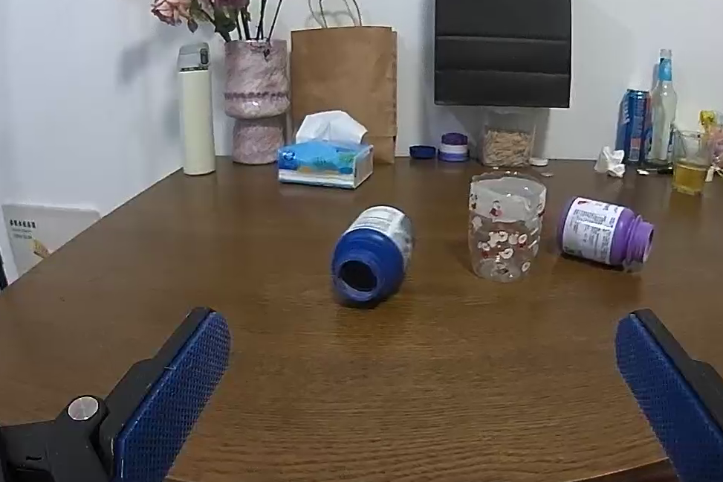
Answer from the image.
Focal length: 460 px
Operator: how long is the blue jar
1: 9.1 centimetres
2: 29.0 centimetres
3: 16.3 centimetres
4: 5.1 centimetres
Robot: 1
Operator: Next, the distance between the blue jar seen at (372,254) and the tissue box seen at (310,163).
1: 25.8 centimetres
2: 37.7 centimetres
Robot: 2
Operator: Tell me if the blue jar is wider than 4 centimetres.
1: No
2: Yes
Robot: 2
